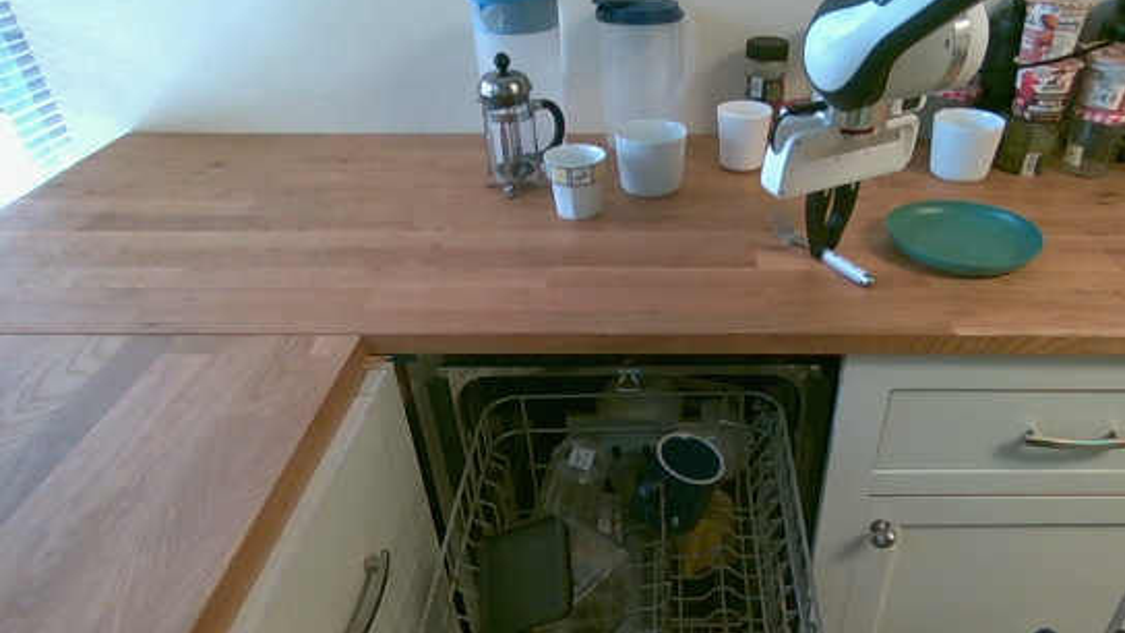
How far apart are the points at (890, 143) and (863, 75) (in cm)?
24.6
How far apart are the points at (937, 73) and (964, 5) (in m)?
0.122
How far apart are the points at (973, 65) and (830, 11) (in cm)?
15.2
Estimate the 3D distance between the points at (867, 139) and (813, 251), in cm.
13.9
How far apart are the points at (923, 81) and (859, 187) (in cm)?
21.9
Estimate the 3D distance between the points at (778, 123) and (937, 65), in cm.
17.2
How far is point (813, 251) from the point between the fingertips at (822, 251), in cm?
2.6
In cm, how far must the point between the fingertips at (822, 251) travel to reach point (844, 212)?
5.7
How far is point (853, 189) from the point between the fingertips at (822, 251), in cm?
8.5
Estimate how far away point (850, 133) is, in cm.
87.4
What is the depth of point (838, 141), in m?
0.888
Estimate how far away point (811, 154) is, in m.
0.879
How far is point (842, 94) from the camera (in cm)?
72.0
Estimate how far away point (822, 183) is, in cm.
90.8
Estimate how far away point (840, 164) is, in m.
0.906
